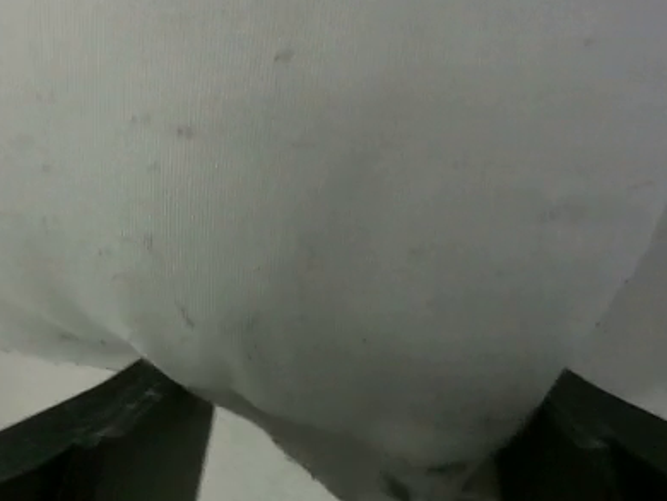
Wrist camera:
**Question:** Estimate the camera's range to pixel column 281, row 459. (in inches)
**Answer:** 11.0 inches

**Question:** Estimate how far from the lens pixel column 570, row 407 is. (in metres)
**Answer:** 0.096 metres

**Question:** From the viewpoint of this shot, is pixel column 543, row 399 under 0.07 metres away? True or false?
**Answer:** false

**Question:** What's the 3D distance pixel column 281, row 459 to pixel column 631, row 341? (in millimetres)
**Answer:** 153 millimetres

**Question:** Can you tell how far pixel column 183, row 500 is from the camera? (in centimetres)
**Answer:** 12.4 centimetres

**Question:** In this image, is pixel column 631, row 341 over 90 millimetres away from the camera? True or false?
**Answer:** true

